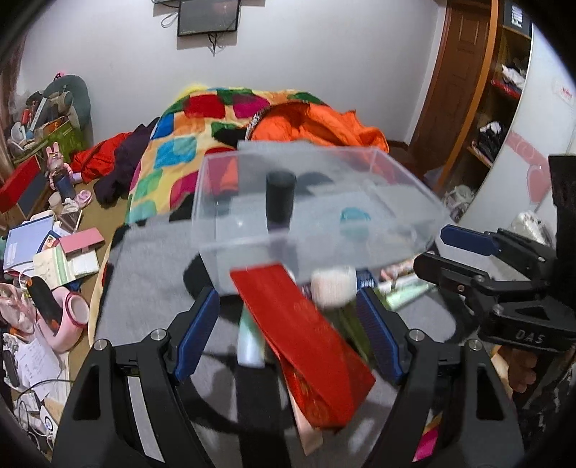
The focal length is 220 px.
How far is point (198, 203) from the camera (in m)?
0.181
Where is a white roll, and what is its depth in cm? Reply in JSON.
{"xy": [333, 284], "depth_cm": 16.7}
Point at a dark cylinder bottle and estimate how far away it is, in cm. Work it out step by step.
Pixel: (280, 196)
Endpoints: (265, 201), (293, 202)
Size in pixels = √((293 − 265)² + (202 − 201)²) = 28 px
Physical size ≈ 2.4 cm
Depth = focal length × physical size / size in pixels = 220 × 2.4 / 28 = 18.9 cm
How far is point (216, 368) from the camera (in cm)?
14.4
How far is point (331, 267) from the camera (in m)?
0.213
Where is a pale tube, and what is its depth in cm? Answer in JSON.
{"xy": [248, 342], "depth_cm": 15.2}
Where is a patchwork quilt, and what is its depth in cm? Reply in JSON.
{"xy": [187, 144], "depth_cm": 56.9}
